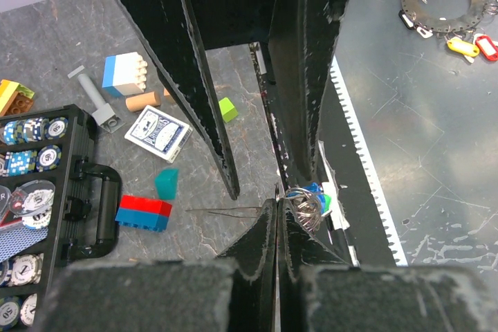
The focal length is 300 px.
Input: how wide would u say the card deck is
Tell me briefly.
Output: 66 mm, roughly.
Input: Tell me how far into the scene the card deck sits, measured from the camera. Tell me briefly.
Output: Somewhere near 471 mm.
